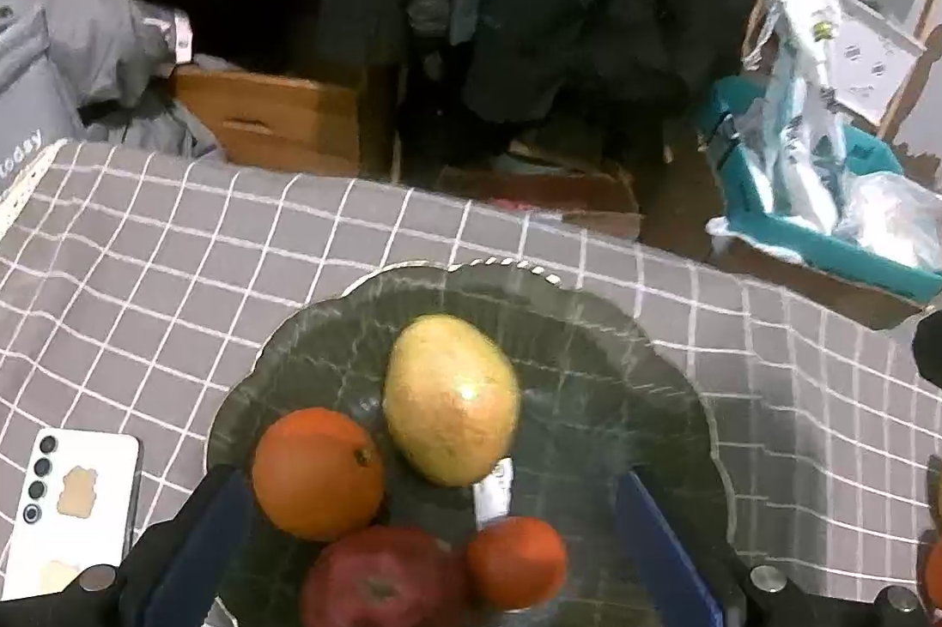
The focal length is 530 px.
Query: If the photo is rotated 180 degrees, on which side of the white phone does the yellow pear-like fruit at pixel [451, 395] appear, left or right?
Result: left
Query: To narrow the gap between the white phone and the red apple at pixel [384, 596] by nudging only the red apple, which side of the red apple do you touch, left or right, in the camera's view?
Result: right
